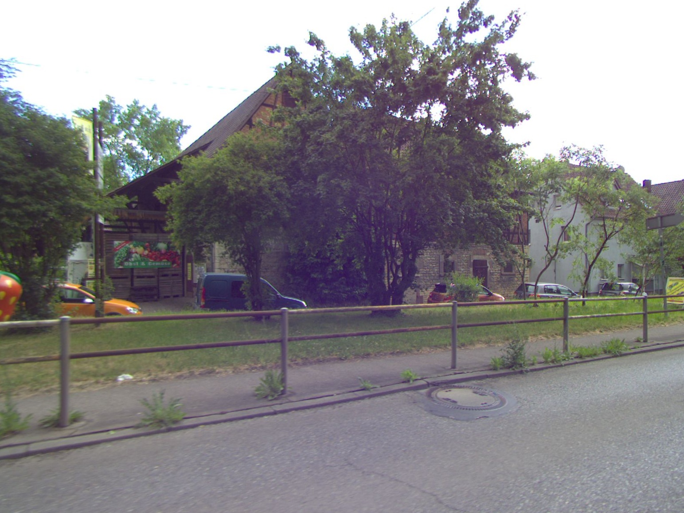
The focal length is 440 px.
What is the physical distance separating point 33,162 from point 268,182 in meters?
4.21

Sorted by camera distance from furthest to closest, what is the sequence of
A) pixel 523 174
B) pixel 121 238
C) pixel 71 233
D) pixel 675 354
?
pixel 121 238 → pixel 523 174 → pixel 71 233 → pixel 675 354

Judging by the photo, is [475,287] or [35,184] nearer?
[35,184]

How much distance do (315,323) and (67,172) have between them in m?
5.49

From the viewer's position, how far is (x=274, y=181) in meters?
9.34

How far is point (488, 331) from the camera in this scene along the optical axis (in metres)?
8.51

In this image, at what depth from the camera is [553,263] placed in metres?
33.9

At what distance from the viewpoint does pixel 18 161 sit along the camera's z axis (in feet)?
25.2

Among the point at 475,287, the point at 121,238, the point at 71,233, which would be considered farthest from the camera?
the point at 121,238

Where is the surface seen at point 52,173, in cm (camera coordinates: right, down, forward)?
(-497, -137, 771)

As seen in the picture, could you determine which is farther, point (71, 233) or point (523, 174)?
point (523, 174)

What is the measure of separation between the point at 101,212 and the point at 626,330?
11405mm

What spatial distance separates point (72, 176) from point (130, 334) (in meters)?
2.90

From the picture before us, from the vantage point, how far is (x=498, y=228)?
9543 millimetres

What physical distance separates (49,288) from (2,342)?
1.70 m

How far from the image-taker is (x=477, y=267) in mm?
26171

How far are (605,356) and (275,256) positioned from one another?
643 inches

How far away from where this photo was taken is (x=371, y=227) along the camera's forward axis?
1216 cm

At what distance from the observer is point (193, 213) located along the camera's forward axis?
30.2 feet

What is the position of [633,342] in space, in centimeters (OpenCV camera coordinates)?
(554, 158, 806)

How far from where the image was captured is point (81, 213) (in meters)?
8.53

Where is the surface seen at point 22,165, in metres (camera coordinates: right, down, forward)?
(-5.46, -1.50, 7.69)

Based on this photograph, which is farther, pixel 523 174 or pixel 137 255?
pixel 137 255
